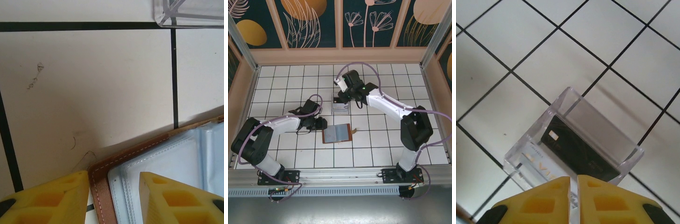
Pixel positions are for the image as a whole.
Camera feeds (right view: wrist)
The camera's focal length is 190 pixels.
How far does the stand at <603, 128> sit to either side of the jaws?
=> 4.2 cm to the right.
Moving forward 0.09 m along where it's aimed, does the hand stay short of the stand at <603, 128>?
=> Yes.
